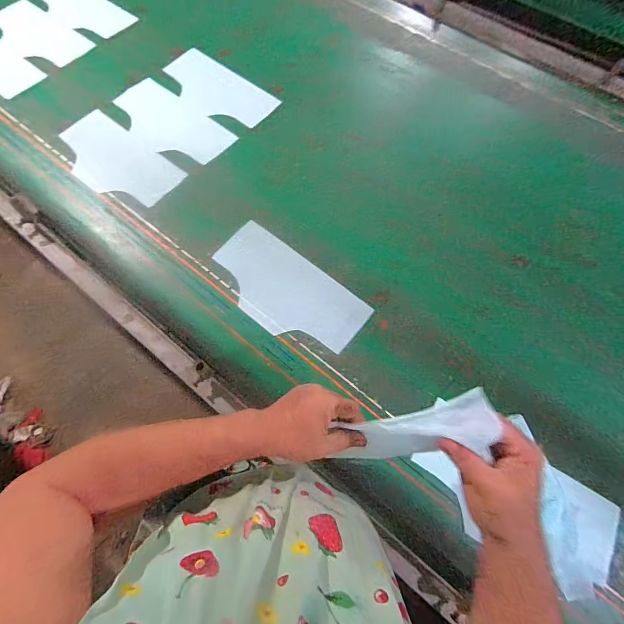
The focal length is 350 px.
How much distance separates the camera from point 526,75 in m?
1.027

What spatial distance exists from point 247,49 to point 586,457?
136.6 cm

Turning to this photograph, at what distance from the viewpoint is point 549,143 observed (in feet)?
2.911

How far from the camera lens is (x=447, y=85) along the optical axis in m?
0.979

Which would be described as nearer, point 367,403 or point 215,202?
point 367,403

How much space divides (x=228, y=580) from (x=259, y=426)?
0.554ft

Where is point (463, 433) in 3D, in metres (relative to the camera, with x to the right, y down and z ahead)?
(0.152, 0.122, 0.374)

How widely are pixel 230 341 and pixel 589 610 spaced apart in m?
0.696

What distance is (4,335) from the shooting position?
161.1 cm

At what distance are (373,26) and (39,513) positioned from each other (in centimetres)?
140.1

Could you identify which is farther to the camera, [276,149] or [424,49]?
[424,49]

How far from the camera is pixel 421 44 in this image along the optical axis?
1.017 m

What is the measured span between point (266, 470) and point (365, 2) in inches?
54.98

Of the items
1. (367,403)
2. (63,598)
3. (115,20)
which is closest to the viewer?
(63,598)

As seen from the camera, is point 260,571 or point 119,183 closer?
point 260,571

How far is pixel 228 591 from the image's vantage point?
26.2 centimetres

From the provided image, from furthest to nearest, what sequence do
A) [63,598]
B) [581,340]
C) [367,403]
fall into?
[581,340]
[367,403]
[63,598]

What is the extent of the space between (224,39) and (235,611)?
129.1 centimetres

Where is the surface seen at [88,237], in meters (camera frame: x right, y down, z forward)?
(-0.482, -0.162, 0.699)

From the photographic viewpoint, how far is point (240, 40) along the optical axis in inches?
39.15

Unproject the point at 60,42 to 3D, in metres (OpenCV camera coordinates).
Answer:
(-0.730, -0.781, 0.900)

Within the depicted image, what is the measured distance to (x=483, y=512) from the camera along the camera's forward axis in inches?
14.22

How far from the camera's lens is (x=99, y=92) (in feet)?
2.757
